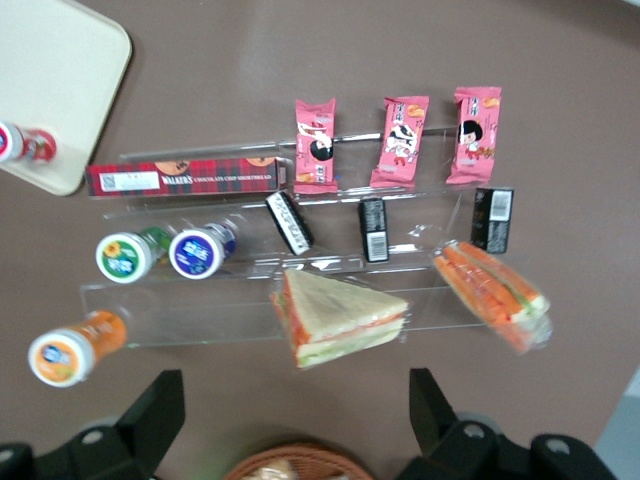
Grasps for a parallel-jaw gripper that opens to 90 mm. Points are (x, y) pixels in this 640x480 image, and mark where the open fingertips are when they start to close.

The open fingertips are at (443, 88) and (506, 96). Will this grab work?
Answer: No

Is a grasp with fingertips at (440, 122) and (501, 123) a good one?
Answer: Yes

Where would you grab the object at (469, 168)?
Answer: [[438, 138], [500, 141]]

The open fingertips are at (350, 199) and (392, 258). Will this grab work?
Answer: Yes

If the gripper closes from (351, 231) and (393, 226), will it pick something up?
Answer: Yes

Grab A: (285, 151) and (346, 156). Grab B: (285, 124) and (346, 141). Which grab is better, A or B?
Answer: B

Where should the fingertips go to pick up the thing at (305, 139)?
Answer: [[288, 129], [344, 147]]

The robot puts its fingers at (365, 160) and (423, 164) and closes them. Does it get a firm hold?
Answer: Yes

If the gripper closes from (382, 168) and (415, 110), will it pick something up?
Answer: No

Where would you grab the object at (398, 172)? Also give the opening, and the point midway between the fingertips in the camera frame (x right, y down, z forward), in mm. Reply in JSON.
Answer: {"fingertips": [[373, 140], [422, 147]], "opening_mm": 68, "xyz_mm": [100, -131, 523]}

